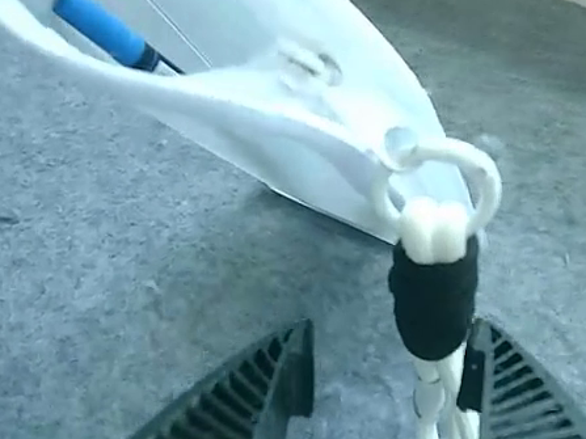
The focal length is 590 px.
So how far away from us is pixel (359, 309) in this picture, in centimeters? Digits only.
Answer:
26.4
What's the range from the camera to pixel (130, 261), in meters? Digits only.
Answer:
0.305
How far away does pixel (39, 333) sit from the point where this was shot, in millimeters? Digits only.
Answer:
279
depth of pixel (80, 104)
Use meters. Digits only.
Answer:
0.416
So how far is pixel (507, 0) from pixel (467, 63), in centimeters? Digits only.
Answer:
10.3
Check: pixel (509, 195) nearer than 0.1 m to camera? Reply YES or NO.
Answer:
NO
